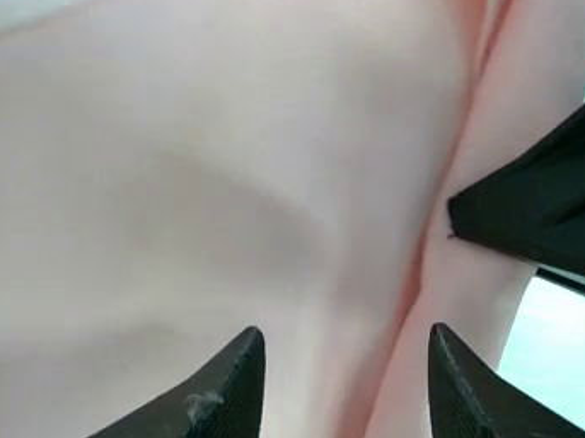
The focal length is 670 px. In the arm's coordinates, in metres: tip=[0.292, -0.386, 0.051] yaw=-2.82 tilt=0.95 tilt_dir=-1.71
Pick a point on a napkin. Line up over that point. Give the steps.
Napkin: pixel (135, 183)
Spot straight below the gripper: (260, 313)
Offset right in the image ≈ -0.034 m
Offset up in the image ≈ 0.036 m
Image right, in the arm's axes = (cos(yaw), sin(yaw)) = (cos(-2.82), sin(-2.82)) = (-0.949, -0.316)
Image up, in the arm's axes = (-sin(yaw), cos(yaw)) = (0.316, -0.949)
Move = offset right × image right + offset up × image up = -0.034 × (-0.949, -0.316) + 0.036 × (0.316, -0.949) = (0.044, -0.023) m
Target = tip + move = (0.292, -0.386) + (0.044, -0.023) = (0.336, -0.409) m
Distance to move = √(0.044² + (-0.023)²) = 0.050 m
Already lined up (within 0.02 m)? 0.050 ≥ 0.02, so no
